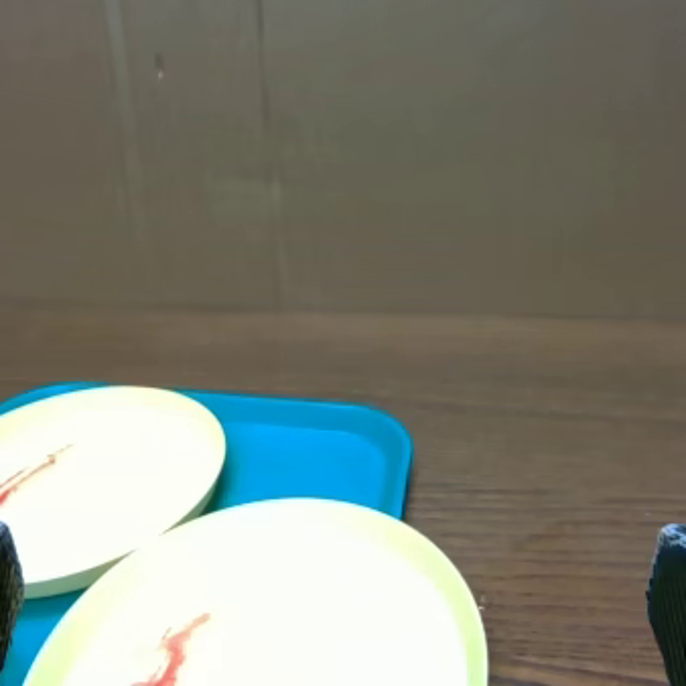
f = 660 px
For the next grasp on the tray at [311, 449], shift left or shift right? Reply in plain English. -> The lateral correction needed for the tray at [311, 449] is to the left.
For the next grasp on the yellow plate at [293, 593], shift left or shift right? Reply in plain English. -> The lateral correction needed for the yellow plate at [293, 593] is to the left.
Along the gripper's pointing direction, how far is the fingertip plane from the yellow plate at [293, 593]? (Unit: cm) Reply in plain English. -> The approach-axis offset between the TCP and the yellow plate at [293, 593] is 15.6 cm.
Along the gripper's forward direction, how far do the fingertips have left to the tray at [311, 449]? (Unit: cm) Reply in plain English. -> The along-axis distance from the fingertips to the tray at [311, 449] works out to 28.2 cm.
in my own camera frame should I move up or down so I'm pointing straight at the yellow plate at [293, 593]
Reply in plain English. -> In this camera frame, the fingers aim at the yellow plate at [293, 593] once they move down.
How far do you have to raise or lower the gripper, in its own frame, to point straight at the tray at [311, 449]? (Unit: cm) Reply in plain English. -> The gripper's vertical error to the tray at [311, 449], expressed in its own frame, is 18.3 cm down.
